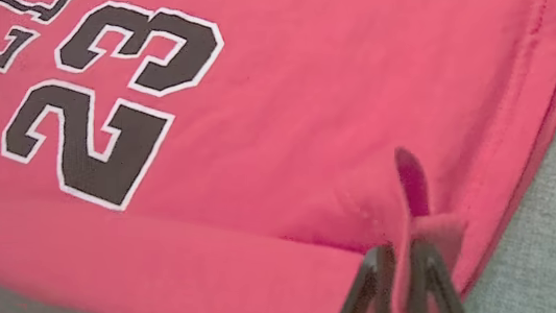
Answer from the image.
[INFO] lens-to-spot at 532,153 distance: 163 mm.
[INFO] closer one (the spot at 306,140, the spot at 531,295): The spot at 531,295.
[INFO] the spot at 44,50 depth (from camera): 270 mm.
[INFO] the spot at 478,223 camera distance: 156 mm.
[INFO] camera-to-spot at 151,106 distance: 226 mm.
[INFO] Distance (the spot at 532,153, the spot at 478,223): 32 mm.
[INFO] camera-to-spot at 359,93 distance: 195 mm.
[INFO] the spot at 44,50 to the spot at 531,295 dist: 239 mm.
